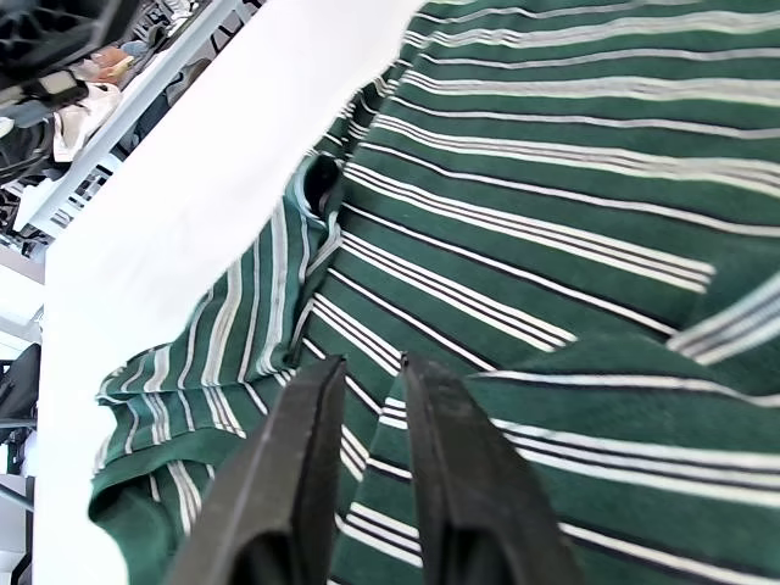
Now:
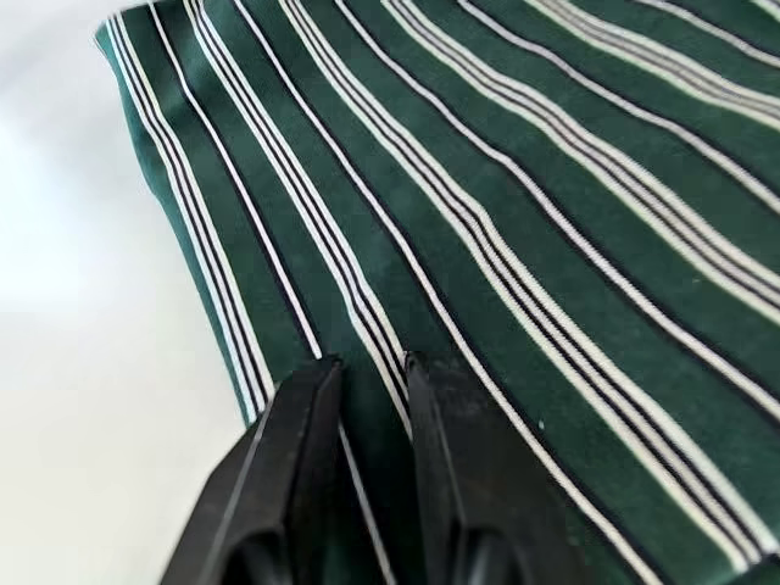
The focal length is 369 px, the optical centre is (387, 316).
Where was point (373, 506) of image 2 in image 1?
moved
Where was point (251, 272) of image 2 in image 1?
moved
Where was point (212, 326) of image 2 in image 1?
moved
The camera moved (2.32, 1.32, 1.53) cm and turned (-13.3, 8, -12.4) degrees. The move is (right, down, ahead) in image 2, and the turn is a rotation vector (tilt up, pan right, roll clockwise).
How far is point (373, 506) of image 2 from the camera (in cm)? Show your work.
Match in image 1: it moved, so can't triangulate
Depth ≈ 9.0 cm
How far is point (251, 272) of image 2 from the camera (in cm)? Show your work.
Match in image 1: it moved, so can't triangulate
Depth ≈ 12.0 cm
